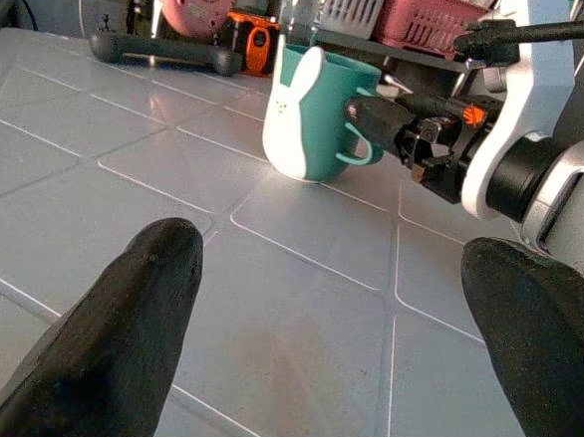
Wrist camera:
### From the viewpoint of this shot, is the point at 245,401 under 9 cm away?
No

